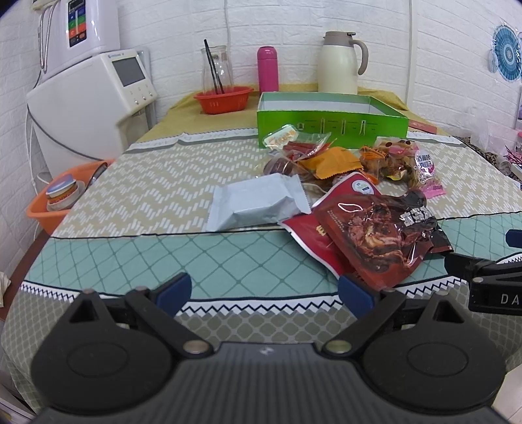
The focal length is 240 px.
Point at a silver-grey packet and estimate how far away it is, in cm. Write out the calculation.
Position in the image: (258, 202)
Edges: (208, 211), (304, 192)
Size in pixels = sqrt((304 - 208)^2 + (211 - 192)^2) = 98 px
Real size ≈ 10.4 cm
Depth = focal length * real size / size in pixels = 240 * 10.4 / 98 = 25.5 cm
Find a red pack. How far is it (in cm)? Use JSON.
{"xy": [313, 228], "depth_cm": 21.4}
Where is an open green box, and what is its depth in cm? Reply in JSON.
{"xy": [330, 126], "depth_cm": 38.2}
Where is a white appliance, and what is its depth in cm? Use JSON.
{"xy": [91, 108], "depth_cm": 52.2}
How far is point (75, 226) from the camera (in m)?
0.264
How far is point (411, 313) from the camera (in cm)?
7.9
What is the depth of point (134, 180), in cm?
35.4
